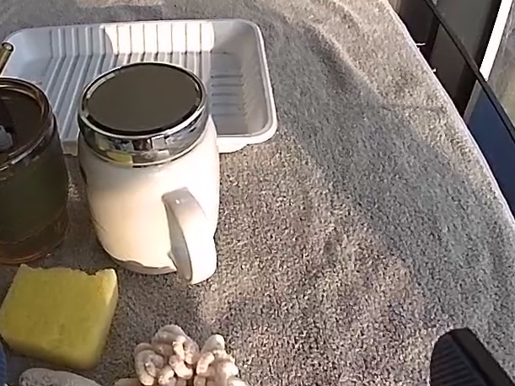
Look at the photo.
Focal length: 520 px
Input: Splitting the image down the middle and listing items per half, on which half's list, left or right, does the white mug not appear?
Output: right
Input: Hit the white mug sideways toward the nearest side edge of the frame. Which way is that, left or right?
Output: left
